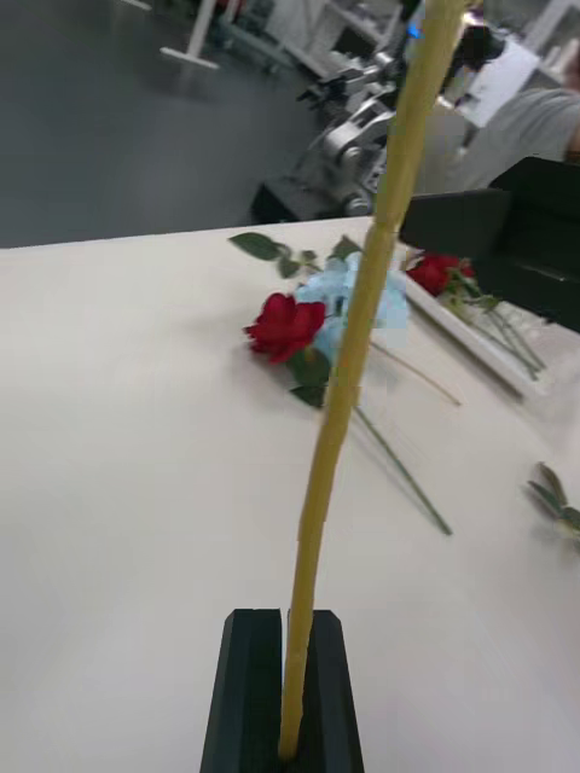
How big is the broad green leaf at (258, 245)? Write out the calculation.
Actual span ≈ 6.6 cm
Edges: (238, 235), (278, 255)
Span in pixels = √((278 - 238)² + (255 - 235)²) = 45 px
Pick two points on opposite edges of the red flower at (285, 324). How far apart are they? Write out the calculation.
Actual span ≈ 6.2 cm
Edges: (262, 308), (310, 343)
Span in pixels = √((310 - 262)² + (343 - 308)²) = 59 px
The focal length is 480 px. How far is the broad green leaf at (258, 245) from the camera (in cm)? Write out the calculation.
Depth = focal length × actual span / span in pixels = 480 × 6.6 / 45 = 70.4 cm
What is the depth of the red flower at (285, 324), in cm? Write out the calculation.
Depth = focal length × actual span / span in pixels = 480 × 6.2 / 59 = 50.4 cm
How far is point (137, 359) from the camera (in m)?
0.448
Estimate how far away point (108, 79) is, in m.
2.886
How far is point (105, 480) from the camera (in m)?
0.352
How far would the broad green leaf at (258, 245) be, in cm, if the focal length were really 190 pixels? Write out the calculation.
Depth = focal length × actual span / span in pixels = 190 × 6.6 / 45 = 27.9 cm
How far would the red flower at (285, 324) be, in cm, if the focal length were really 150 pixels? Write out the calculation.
Depth = focal length × actual span / span in pixels = 150 × 6.2 / 59 = 15.8 cm
